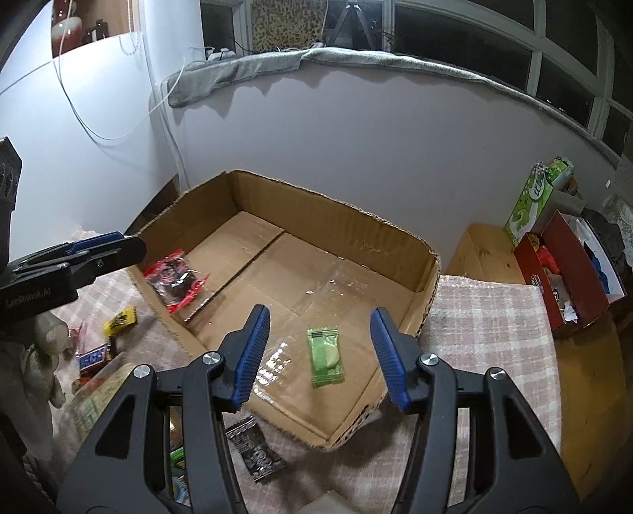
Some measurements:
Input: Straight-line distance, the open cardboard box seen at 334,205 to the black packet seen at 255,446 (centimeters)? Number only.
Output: 21.4
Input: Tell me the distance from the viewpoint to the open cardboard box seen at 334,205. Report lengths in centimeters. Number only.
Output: 22.3
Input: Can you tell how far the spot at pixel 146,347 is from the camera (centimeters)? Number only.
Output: 18.5
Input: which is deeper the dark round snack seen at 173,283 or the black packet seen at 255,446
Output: dark round snack
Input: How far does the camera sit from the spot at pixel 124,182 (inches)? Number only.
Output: 19.0
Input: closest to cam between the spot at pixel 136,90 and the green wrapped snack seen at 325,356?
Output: green wrapped snack seen at 325,356
